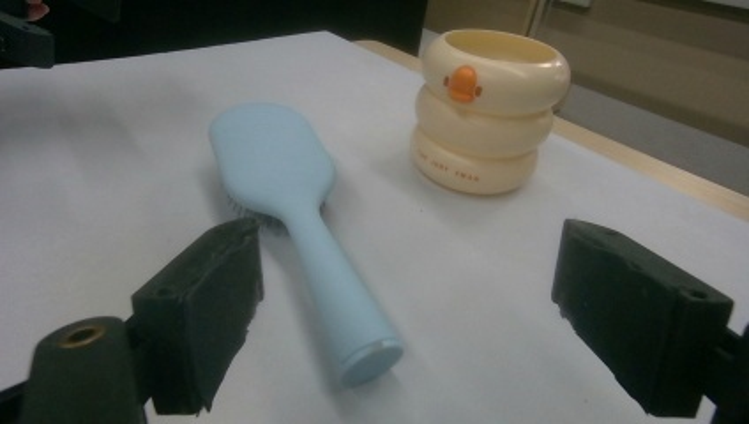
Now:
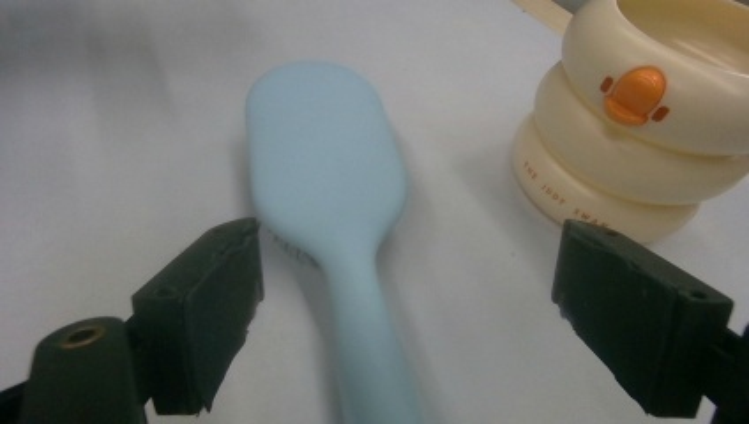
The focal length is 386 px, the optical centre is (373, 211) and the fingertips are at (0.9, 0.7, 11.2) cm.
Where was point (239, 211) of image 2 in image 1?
[216, 217]
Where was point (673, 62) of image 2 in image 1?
[478, 62]
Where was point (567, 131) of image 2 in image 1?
[437, 120]
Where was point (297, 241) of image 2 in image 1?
[263, 206]
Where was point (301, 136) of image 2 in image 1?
[255, 144]
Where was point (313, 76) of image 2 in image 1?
[258, 110]
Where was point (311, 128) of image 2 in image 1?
[262, 138]
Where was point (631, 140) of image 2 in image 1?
[474, 115]
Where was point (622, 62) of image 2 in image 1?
[451, 67]
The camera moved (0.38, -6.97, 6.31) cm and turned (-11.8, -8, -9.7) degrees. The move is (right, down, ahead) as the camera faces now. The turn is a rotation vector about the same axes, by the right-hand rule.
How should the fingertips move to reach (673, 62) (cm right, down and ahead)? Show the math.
Match in image 1: (478, 62)
Lens distortion: small
Without the rotation = (478, 62) rotated by (11.8, 8, 9.7) degrees = (590, -22)
Shift in y = -22 − 62 = -84 px
Pixels from centre = -22 − 211 = -233 px
Depth = (focal length × move down − pixels from centre × move ahead) / shift = (386 × (-6.97) − (-233) × 6.31) / (-84) = (-2690.42 − (-1470.23)) / (-84) = -1220.19 / (-84) = 14.5 cm
Right of the camera ≈ 11.4 cm
Down from the camera ≈ -5.7 cm
Offset = (right, down, depth) − fingertips = (11.4, -5.7, 14.5) − (0.9, 0.7, 11.2) = (10.5, -6.4, 3.3) cm
Between the fingers? no
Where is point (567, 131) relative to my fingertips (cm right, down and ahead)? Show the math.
Match in image 1: (437, 120)
Lens distortion: small
Without the rotation = (437, 120) rotated by (11.8, 8, 9.7) degrees = (524, 44)
Shift in y = 44 − 131 = -87 px
Pixels from centre = 44 − 211 = -167 px
Depth = (focal length × move down − pixels from centre × move ahead) / shift = (386 × (-6.97) − (-167) × 6.31) / (-87) = (-2690.42 − (-1053.77)) / (-87) = -1636.65 / (-87) = 18.8 cm
Right of the camera = (x − centre x) × depth / focal length = (567 − 373) × 18.8 / 386 = 9.4 cm
Down from the camera = (y − centre y) × depth / focal length = (131 − 211) × 18.8 / 386 = -3.9 cm
Offset = (right, down, depth) − fingertips = (9.4, -3.9, 18.8) − (0.9, 0.7, 11.2) = (8.5, -4.6, 7.6) cm
Between the fingers? no
